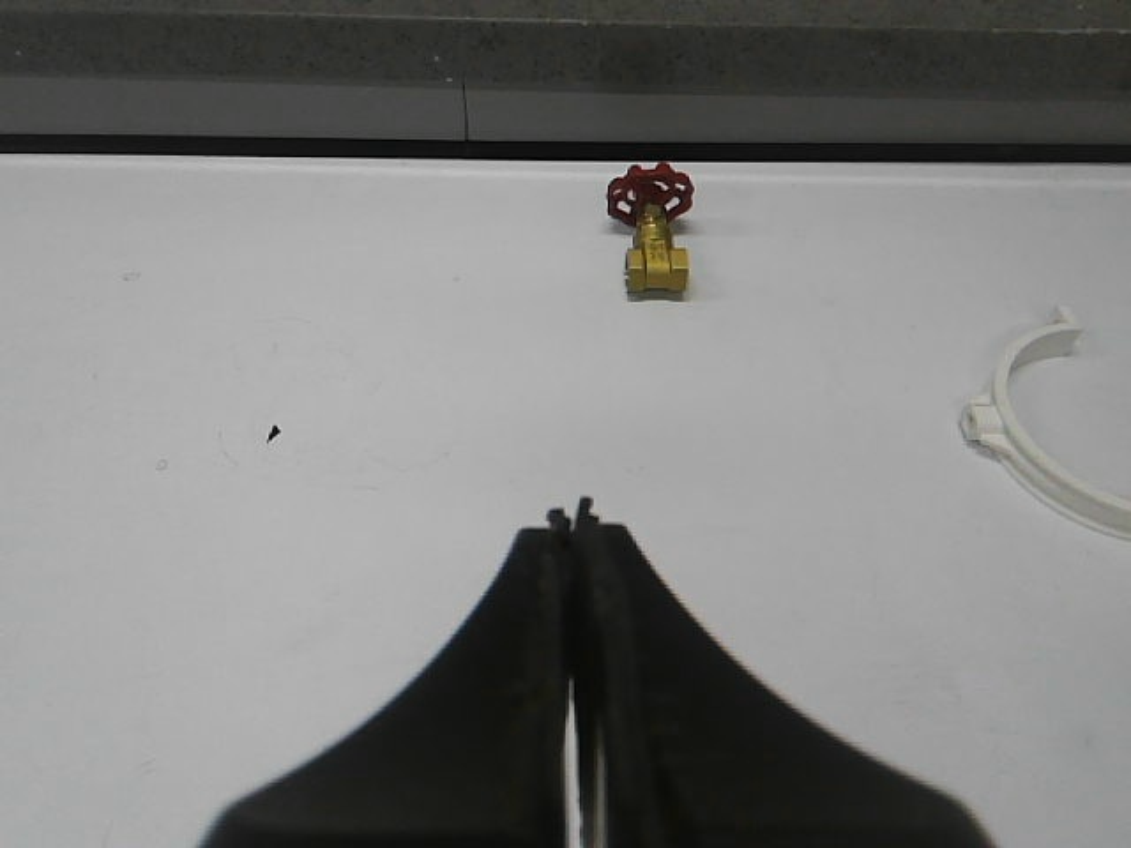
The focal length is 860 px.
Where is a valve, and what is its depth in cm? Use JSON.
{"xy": [649, 198], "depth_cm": 50.3}
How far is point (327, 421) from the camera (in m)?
0.427
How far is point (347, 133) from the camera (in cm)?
56.5
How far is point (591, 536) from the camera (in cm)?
12.0
